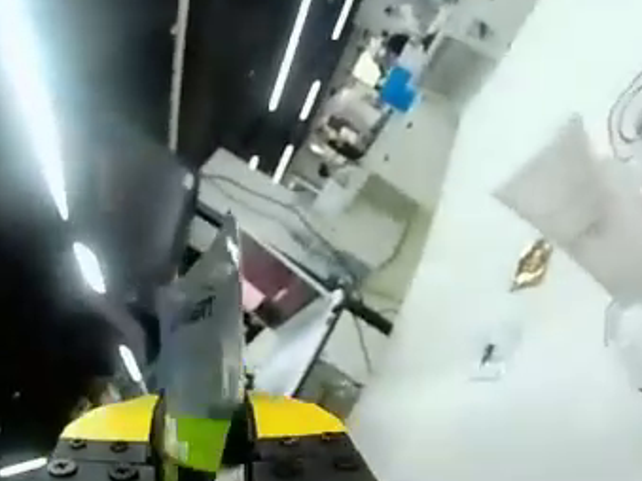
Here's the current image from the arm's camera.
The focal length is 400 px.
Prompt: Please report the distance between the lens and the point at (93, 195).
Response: Close to 77.0 cm.

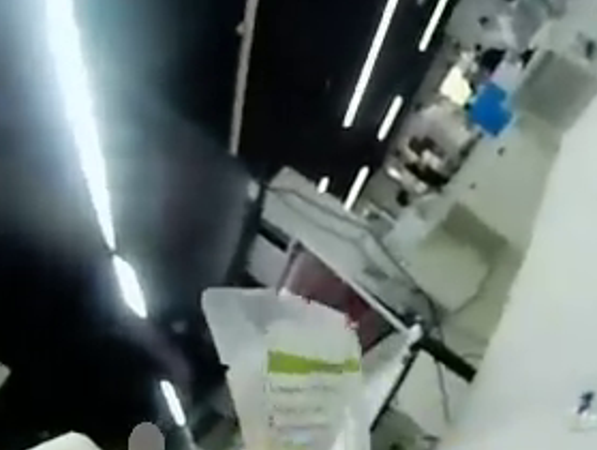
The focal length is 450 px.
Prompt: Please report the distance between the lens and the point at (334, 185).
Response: Close to 557.1 cm.

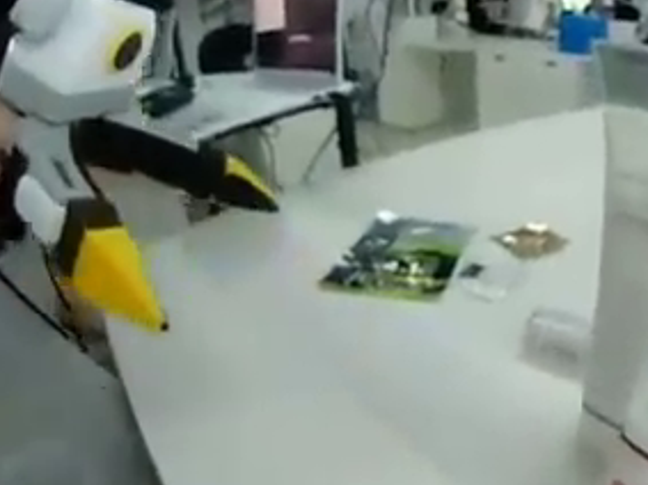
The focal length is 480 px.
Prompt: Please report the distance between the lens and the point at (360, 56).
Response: Close to 70.3 cm.

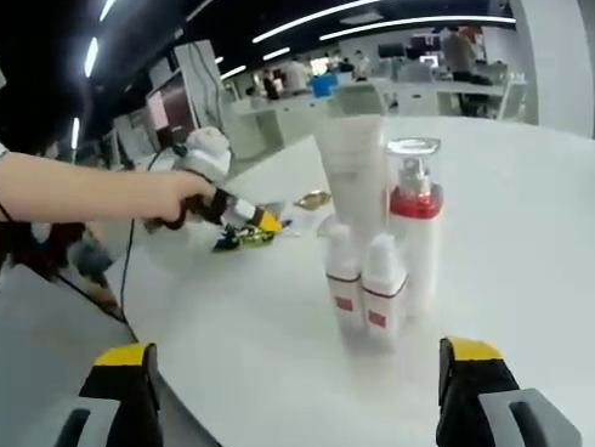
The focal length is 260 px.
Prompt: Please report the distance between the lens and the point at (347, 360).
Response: Close to 21.0 cm.

